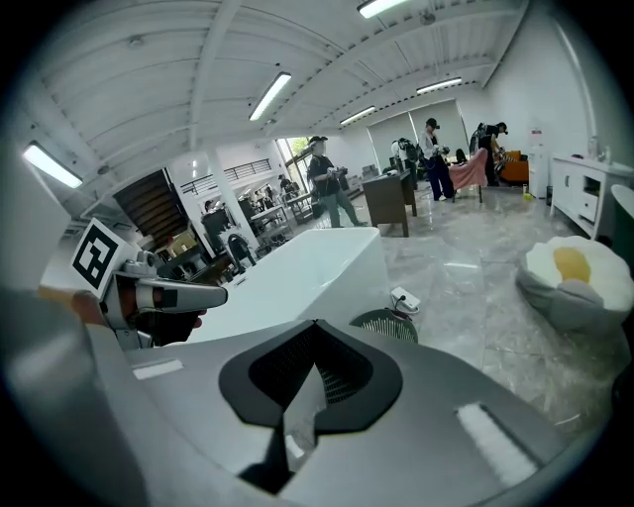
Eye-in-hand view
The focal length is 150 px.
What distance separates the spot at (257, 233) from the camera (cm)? ~349.9 centimetres
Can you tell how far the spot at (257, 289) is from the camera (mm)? ~982 millimetres
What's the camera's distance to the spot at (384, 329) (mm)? ~679 millimetres
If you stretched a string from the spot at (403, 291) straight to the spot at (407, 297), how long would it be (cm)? ~6.6 centimetres
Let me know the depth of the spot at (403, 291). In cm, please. ~98.2 centimetres
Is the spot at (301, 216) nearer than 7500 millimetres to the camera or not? yes
